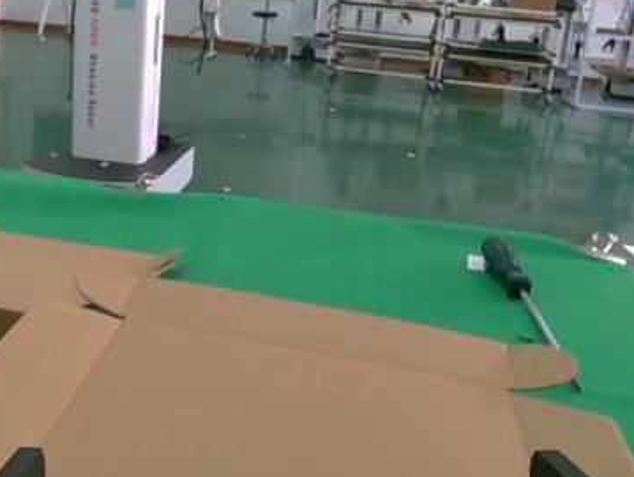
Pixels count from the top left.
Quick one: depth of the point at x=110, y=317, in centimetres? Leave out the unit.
46
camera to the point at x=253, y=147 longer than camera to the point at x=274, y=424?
yes
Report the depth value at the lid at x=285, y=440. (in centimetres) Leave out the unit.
38
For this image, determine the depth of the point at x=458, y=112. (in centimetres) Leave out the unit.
528
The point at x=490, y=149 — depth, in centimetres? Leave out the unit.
444
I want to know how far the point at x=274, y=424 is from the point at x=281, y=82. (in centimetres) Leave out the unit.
546
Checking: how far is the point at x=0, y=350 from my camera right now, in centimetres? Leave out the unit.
37
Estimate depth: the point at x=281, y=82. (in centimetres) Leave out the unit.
566
